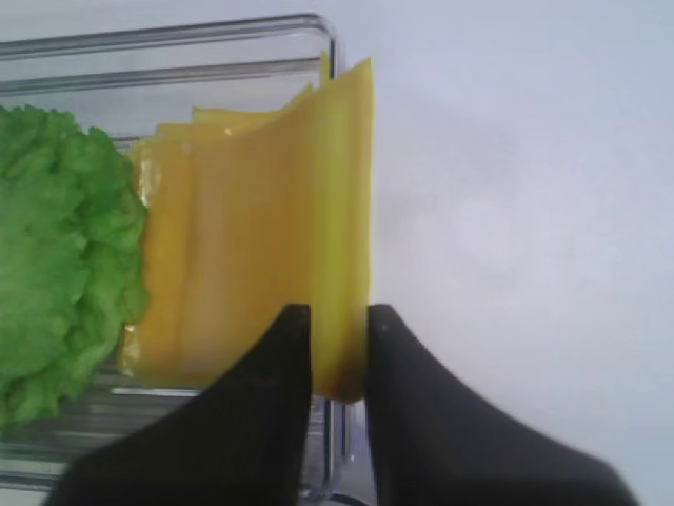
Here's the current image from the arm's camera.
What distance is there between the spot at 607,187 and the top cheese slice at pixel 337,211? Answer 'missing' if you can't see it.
Approximately 4.6 inches.
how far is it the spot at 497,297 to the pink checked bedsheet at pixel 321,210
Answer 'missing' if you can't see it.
missing
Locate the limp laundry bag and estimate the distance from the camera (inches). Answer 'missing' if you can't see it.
missing
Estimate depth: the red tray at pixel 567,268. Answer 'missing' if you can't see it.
missing
